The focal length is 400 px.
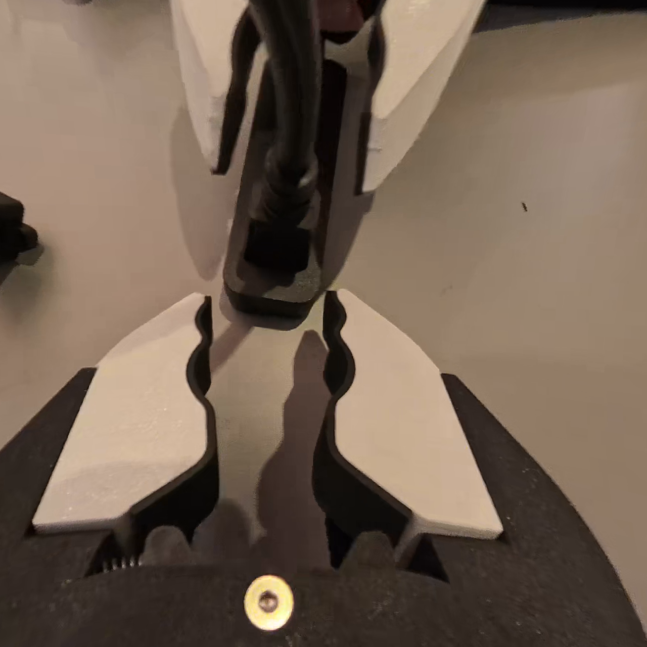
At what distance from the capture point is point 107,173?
0.177 m

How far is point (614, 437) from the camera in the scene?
182 mm

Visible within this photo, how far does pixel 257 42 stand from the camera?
11.8 centimetres

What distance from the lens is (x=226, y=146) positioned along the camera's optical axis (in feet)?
0.383

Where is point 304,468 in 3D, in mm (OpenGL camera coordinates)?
(-9, -57, -158)

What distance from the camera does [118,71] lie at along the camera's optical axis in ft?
0.632

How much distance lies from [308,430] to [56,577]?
0.381ft

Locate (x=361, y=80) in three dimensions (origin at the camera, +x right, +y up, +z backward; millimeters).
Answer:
(17, 128, -214)

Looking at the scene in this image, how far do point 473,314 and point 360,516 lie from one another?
0.136 metres

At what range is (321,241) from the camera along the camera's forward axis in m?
0.165

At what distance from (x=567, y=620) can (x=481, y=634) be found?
0.047 ft

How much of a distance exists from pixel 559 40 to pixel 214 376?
0.261 metres

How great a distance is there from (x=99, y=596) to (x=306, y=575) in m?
0.026

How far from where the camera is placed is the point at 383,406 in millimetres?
86

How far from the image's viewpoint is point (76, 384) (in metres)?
0.081

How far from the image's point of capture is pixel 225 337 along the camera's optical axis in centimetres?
16.6

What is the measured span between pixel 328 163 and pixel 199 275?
0.255 ft

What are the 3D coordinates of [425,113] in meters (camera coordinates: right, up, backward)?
(0.027, 0.058, -0.115)
